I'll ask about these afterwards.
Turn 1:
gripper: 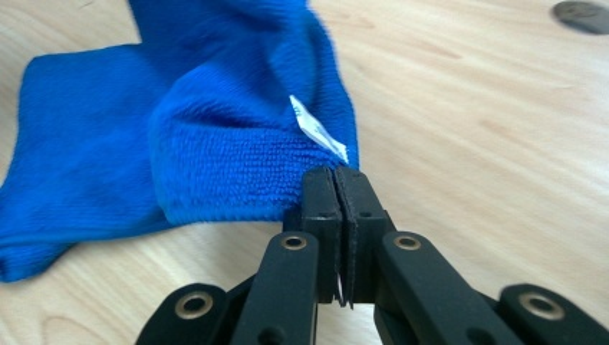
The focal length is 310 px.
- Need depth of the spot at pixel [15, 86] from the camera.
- roughly 23.6 centimeters
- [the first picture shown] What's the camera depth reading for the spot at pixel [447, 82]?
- roughly 21.6 centimeters
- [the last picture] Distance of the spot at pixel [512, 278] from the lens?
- roughly 14.2 centimeters
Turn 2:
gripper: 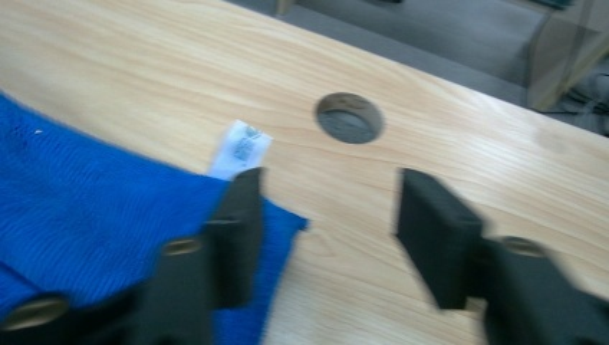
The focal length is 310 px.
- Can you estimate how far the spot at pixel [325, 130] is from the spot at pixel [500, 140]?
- roughly 13.1 centimeters
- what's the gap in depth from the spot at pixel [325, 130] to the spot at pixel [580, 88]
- roughly 102.4 centimeters
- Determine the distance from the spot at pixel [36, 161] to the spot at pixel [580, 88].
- roughly 167.2 centimeters
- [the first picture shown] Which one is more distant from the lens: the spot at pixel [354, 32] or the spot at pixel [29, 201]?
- the spot at pixel [354, 32]
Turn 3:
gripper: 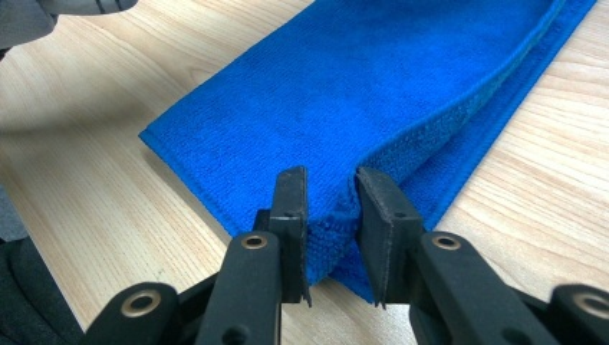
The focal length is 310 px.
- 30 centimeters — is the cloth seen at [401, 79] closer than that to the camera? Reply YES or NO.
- YES
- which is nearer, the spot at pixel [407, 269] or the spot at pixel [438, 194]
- the spot at pixel [407, 269]
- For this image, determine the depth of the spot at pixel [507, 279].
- roughly 11.7 centimeters
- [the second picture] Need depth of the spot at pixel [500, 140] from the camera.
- roughly 22.7 centimeters
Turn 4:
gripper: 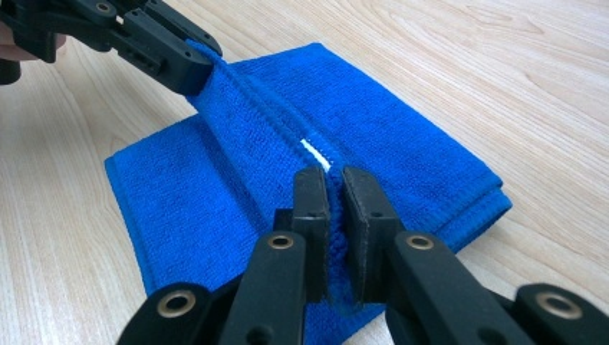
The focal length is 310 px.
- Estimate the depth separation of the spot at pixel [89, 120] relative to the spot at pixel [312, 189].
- roughly 14.0 centimeters
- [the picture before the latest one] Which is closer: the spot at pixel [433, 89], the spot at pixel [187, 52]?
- the spot at pixel [433, 89]
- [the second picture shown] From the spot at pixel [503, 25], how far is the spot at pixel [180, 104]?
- roughly 191.2 centimeters
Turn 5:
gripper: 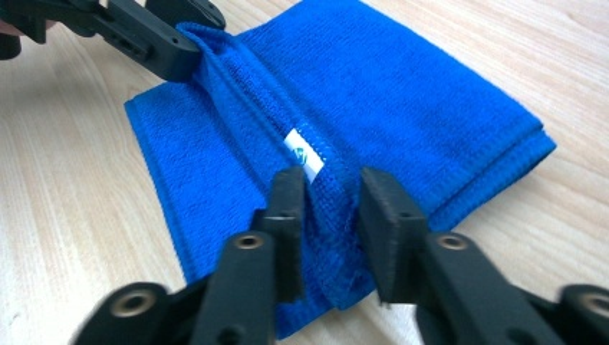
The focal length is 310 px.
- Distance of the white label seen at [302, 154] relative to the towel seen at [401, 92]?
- roughly 6.8 centimeters
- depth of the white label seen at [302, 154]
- roughly 10.2 centimeters
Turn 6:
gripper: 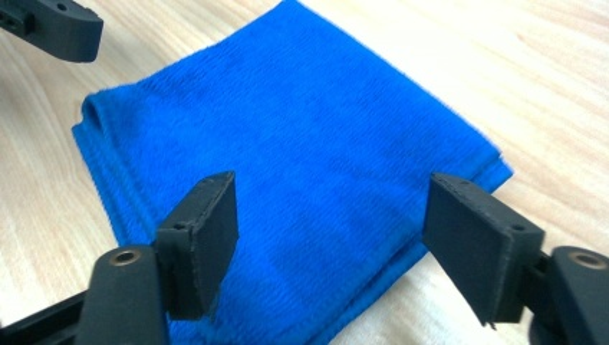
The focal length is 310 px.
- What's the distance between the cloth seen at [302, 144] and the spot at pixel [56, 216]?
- roughly 12.3 centimeters
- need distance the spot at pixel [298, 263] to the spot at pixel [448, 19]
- roughly 19.6 centimeters
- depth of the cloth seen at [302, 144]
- roughly 14.2 centimeters
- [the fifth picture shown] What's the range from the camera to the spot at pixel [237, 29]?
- roughly 22.5 centimeters
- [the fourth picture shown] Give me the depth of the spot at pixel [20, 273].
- roughly 16.2 centimeters
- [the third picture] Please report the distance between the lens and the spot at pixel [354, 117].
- roughly 16.6 centimeters
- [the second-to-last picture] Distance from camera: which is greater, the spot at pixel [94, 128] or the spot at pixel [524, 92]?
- the spot at pixel [94, 128]
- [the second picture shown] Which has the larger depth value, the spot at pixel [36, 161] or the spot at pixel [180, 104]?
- the spot at pixel [180, 104]
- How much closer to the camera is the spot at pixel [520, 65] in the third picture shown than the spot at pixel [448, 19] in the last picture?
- 4.1 centimeters
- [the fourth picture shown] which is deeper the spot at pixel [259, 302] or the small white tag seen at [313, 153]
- the small white tag seen at [313, 153]
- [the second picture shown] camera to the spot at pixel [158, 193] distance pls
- roughly 16.1 centimeters
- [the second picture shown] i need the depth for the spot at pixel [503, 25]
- roughly 159.2 centimeters
